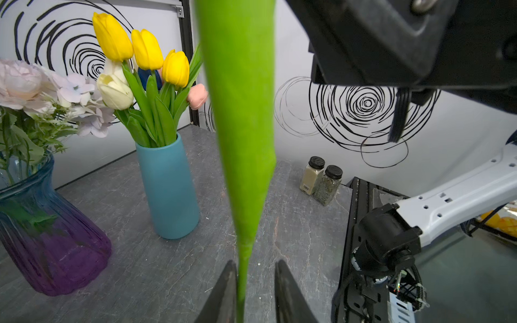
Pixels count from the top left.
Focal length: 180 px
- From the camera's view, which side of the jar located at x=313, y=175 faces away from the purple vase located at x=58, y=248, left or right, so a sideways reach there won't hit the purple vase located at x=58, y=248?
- right
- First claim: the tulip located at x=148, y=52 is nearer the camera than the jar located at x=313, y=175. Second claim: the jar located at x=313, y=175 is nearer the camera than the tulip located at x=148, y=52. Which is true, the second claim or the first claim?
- the first claim
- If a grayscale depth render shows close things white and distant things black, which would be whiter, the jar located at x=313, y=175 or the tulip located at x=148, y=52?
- the tulip
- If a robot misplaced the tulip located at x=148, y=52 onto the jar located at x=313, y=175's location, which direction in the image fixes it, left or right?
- left
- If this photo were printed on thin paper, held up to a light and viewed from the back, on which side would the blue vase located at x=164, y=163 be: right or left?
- right
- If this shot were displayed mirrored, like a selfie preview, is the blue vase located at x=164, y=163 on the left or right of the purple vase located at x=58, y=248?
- left
